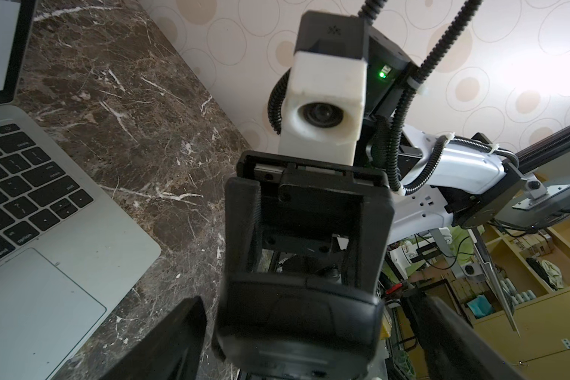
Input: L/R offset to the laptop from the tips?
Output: Left 23.8 centimeters.
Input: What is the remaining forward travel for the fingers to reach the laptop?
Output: 11.1 centimeters.
